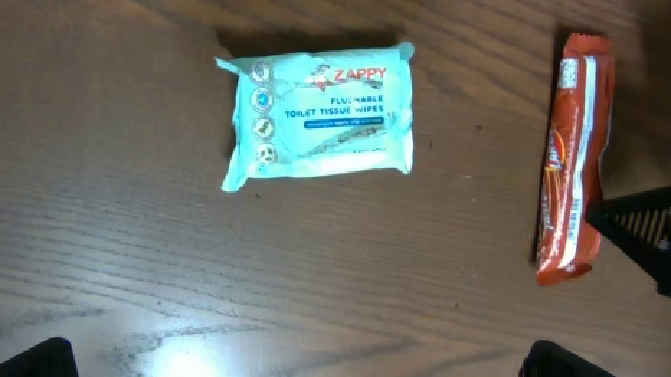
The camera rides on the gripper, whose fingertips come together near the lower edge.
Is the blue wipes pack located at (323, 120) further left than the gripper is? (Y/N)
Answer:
N
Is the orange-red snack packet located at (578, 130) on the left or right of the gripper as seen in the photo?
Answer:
right
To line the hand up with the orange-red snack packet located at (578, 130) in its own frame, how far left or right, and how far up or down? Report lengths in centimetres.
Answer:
right by 20.4, down by 2.9
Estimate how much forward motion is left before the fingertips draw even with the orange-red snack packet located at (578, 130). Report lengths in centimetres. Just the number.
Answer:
25.3
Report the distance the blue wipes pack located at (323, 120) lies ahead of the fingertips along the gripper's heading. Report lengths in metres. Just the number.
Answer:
0.197
